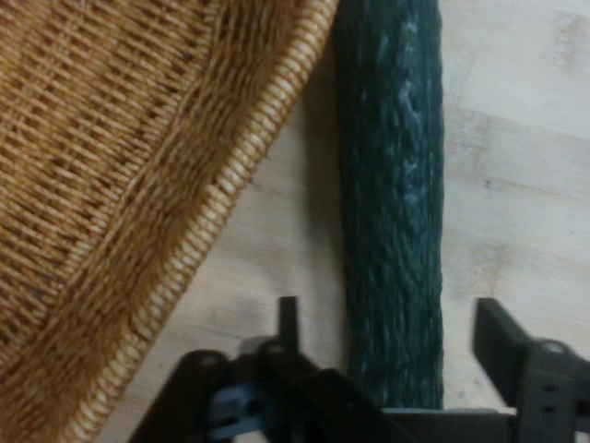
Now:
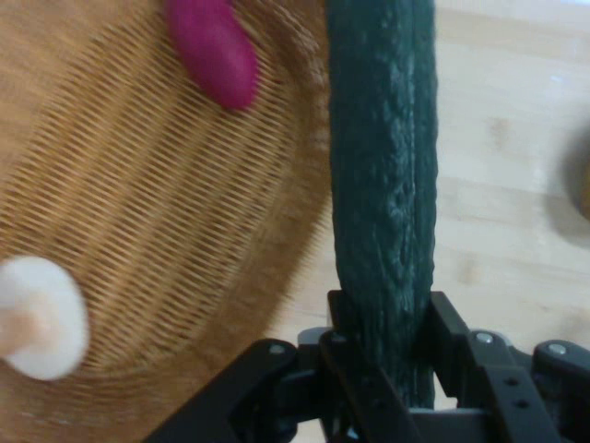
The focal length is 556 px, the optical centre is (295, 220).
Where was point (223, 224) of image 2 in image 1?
[73, 169]
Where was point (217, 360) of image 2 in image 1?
[45, 409]
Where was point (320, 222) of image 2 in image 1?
[218, 181]
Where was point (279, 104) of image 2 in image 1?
out of view
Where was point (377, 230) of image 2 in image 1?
moved
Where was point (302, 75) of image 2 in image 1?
out of view
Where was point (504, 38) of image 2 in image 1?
out of view
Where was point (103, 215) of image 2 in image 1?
out of view
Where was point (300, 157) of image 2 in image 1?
[219, 57]
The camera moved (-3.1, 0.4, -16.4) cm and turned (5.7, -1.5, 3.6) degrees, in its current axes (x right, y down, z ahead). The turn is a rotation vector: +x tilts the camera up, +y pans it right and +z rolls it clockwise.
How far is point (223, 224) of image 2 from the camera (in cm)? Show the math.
Same point in image 1: (73, 169)
Lens distortion: small
Without the rotation = (73, 169) rotated by (-5.7, 1.5, -3.6) degrees = (89, 238)
Disparity in x = 89 - 223 = -134 px
Pixels from centre = 89 - 295 = -206 px
Depth = (focal length · move right - pixels from centre · move ahead) / disparity = (556 · (-3.1) - (-206) · (-16.4)) / (-134) = (-1723.6 - 3378.4) / (-134) = -5102 / (-134) = 38.1 cm
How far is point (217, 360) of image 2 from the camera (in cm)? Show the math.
Same point in image 1: (45, 409)
Lens distortion: small
Without the rotation = (45, 409) rotated by (-5.7, 1.5, -3.6) degrees = (67, 486)
Disparity in x = 67 - 217 = -150 px
Pixels from centre = 67 - 295 = -228 px
Depth = (focal length · move right - pixels from centre · move ahead) / disparity = (556 · (-3.1) - (-228) · (-16.4)) / (-150) = (-1723.6 - 3739.2) / (-150) = -5462.8 / (-150) = 36.4 cm
